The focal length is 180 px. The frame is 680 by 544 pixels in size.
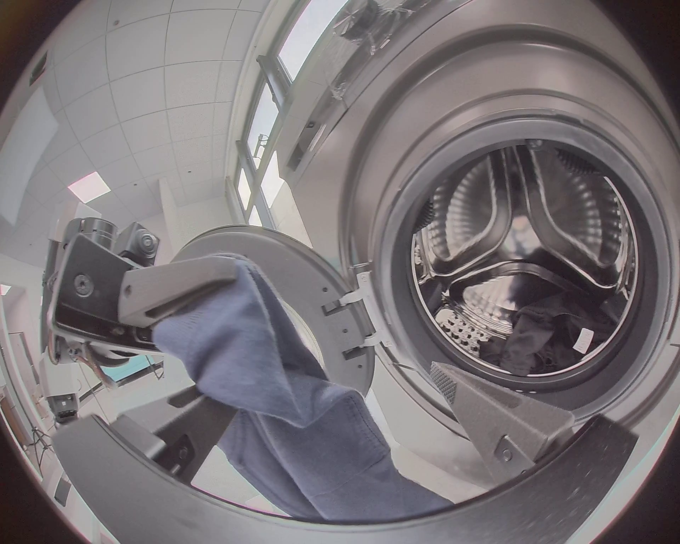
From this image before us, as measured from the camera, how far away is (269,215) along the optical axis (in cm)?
249.6

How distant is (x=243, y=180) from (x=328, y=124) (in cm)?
349.6

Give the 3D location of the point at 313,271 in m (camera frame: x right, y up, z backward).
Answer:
(-0.038, 0.000, -0.251)

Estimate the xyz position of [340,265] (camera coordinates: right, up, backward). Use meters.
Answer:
(-0.001, 0.008, -0.296)

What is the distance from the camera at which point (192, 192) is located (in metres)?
2.899

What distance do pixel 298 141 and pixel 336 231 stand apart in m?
0.152

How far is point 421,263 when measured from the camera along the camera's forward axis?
49.5 cm

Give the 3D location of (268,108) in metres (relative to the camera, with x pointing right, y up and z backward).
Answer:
(-0.798, 1.779, -1.526)

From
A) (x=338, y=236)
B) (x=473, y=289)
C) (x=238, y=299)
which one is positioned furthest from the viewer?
(x=473, y=289)

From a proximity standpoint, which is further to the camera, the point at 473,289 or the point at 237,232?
the point at 473,289

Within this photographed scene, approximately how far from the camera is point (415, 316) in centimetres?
26.5

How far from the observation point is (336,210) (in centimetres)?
25.4

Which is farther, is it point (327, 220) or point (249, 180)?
point (249, 180)

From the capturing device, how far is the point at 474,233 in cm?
36.1

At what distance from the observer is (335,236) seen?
280 millimetres

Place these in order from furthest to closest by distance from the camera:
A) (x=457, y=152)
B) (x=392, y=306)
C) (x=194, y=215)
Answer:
1. (x=194, y=215)
2. (x=392, y=306)
3. (x=457, y=152)

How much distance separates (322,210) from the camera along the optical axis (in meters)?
0.279

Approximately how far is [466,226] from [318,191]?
0.344 metres

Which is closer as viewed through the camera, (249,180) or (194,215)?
(249,180)

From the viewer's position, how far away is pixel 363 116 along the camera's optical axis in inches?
6.13

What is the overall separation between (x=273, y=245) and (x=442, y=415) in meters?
0.373

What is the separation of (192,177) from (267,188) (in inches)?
68.45

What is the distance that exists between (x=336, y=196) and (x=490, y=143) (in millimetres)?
187
